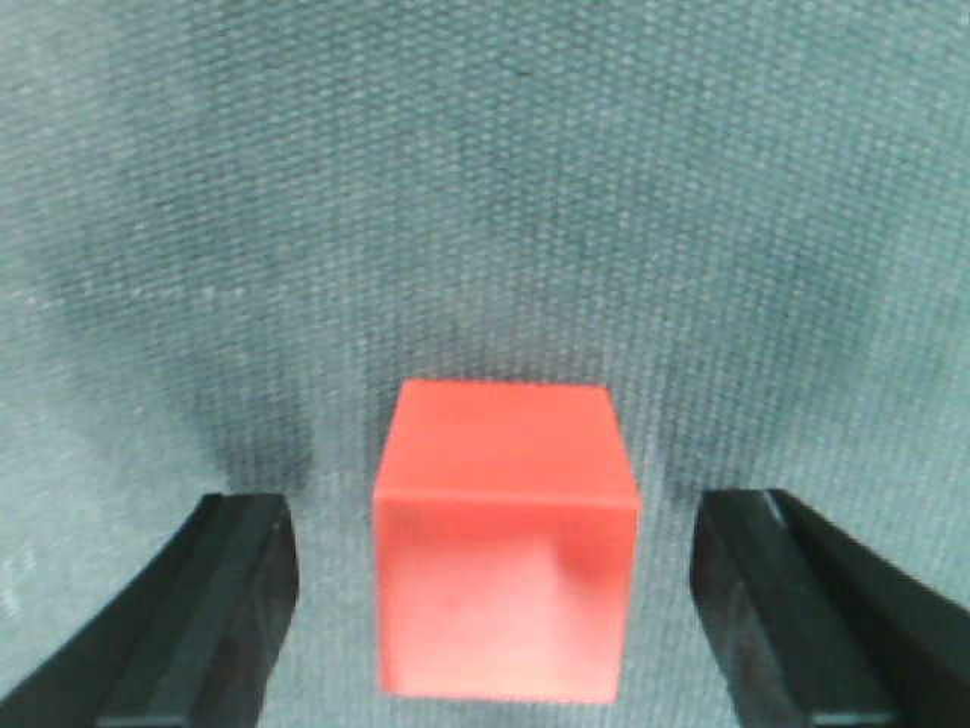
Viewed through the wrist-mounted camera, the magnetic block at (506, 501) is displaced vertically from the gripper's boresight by 20 mm up.
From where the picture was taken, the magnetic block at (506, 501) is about 91 mm away.
